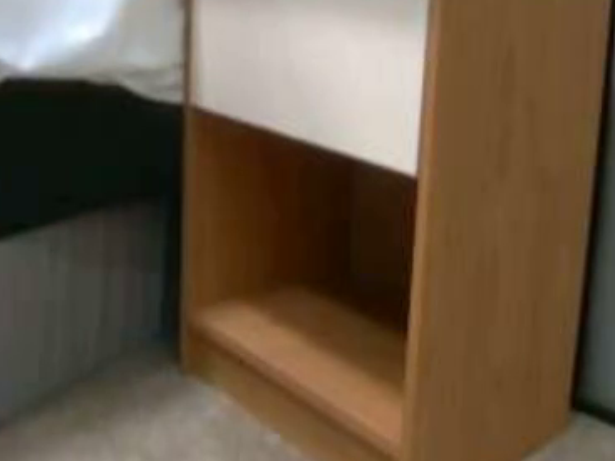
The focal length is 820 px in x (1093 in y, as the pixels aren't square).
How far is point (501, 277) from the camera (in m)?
0.835
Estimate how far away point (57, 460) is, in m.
0.878
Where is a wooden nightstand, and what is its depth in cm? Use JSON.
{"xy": [394, 96], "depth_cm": 74.3}
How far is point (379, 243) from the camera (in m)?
1.165
